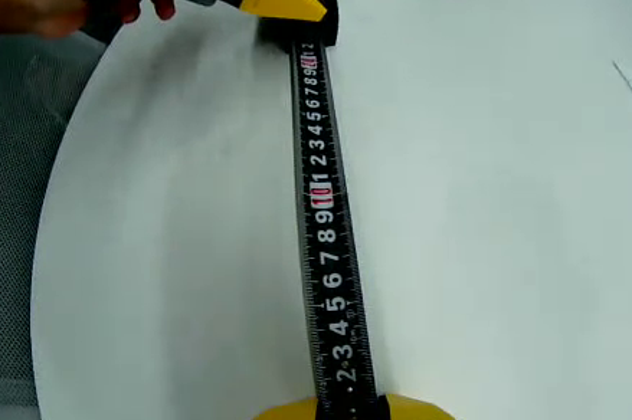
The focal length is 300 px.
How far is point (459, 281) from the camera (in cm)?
13.6
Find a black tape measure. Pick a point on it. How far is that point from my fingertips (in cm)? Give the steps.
Where the fingertips would meet: pixel (362, 392), depth: about 12.5 cm
Black tape measure: pixel (337, 322), depth: about 11.1 cm
Ahead = object depth - fingertip depth = 11.1 - 12.5 = -1.4 cm
Right of the fingertips: about -1.0 cm
Down from the fingertips: about -3.6 cm
Straight-line distance = sqrt(ahead^2 + right^2 + down^2) = sqrt((-1.4)^2 + (-1.0)^2 + (-3.6)^2) = 4.0 cm
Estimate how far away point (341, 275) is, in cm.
11.7
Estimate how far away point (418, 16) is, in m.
0.189
